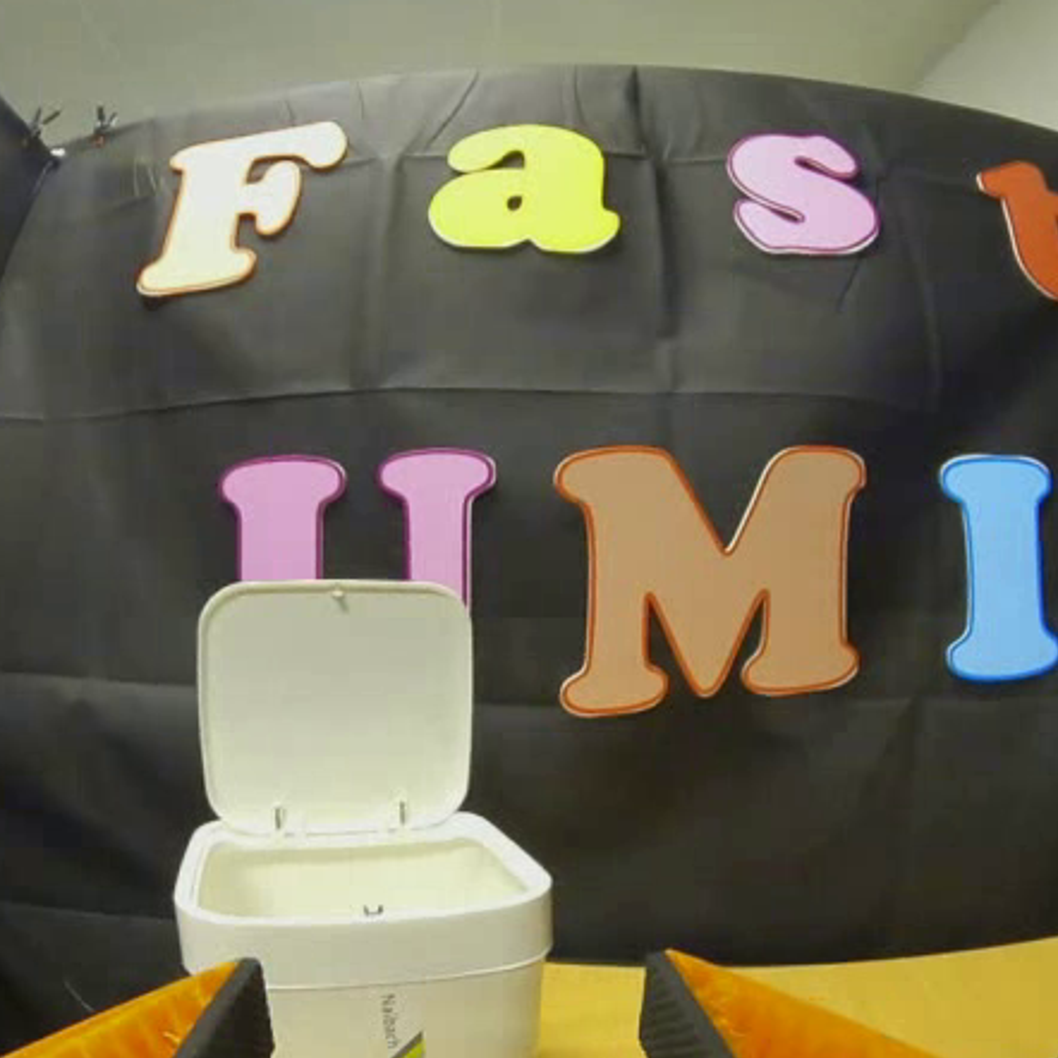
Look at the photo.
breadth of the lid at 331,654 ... 18.9cm
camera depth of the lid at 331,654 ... 50.2cm
